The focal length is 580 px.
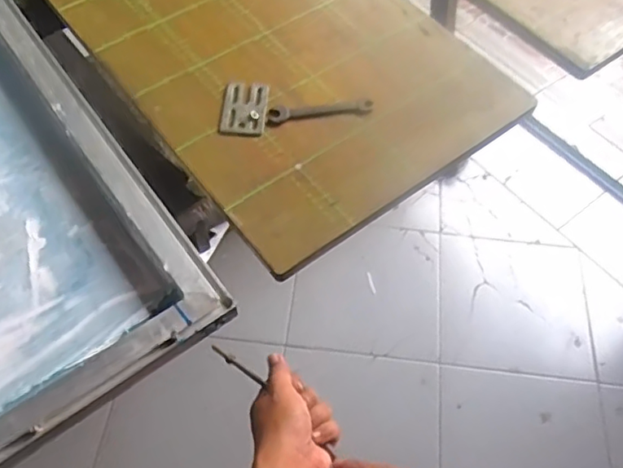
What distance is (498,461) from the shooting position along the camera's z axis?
53.74 inches

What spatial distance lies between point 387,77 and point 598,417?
1142mm

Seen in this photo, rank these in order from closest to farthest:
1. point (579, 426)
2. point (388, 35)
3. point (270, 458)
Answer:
1. point (270, 458)
2. point (388, 35)
3. point (579, 426)

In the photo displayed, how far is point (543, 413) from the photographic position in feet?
4.691

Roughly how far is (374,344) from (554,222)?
2.205ft

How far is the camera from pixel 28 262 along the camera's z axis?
567 mm

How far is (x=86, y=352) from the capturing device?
526 mm

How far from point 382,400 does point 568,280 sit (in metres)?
0.622

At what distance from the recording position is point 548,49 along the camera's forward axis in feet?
2.484

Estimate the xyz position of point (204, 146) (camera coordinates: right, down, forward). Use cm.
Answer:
(-12.0, -9.8, 65.2)

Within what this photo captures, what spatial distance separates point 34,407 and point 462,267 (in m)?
1.341

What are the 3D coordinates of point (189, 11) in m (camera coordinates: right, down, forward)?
(-0.163, -0.297, 0.775)

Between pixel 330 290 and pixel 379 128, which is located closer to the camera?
pixel 379 128

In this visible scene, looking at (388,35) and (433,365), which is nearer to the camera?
(388,35)

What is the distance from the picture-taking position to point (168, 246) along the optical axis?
0.557 metres

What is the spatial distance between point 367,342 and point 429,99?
0.933 m

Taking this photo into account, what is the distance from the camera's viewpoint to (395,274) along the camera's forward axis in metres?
1.604

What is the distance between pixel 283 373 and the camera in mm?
526

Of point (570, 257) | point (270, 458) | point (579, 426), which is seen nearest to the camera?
point (270, 458)

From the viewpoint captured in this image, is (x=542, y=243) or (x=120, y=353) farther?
(x=542, y=243)

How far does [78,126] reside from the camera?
617 millimetres

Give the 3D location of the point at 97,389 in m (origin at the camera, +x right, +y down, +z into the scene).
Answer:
(-0.183, 0.133, 0.497)

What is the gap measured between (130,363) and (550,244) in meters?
1.426
